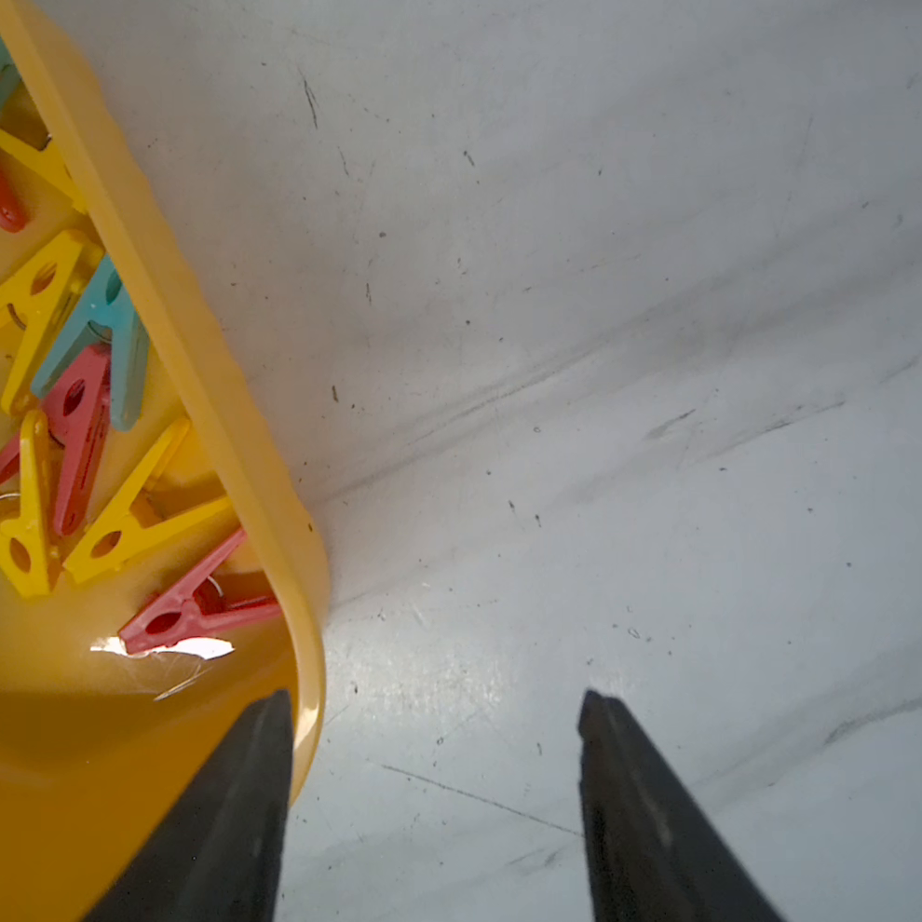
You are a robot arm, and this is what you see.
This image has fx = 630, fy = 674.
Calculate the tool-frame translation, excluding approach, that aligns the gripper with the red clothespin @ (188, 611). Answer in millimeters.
left by 79 millimeters, down by 58 millimeters
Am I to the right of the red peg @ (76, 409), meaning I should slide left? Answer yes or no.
yes
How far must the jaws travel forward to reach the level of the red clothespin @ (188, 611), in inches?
approx. 3.1 inches
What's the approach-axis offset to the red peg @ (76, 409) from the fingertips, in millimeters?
approx. 102 millimeters
